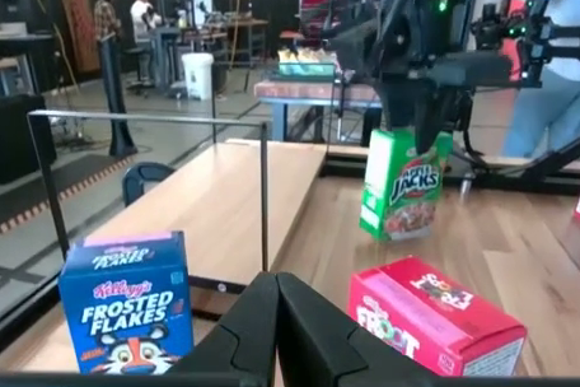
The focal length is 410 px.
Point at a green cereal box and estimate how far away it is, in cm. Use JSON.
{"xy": [405, 173], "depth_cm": 44.2}
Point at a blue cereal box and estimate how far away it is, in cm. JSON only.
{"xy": [125, 274], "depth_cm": 23.1}
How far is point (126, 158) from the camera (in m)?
3.59
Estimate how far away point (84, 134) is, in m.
4.16
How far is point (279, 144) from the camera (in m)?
0.74
